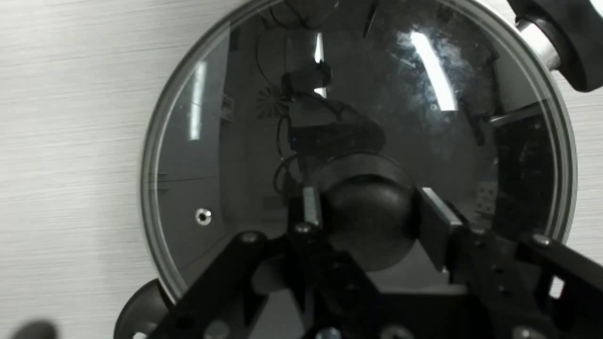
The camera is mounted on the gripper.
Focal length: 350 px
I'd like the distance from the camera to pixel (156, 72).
30.8 cm
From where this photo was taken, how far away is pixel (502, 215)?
20.9 cm
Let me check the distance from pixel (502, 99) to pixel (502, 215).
6.9 cm
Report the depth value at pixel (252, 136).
20.8 cm
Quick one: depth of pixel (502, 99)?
20.1 cm
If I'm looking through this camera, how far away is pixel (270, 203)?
21.3 cm
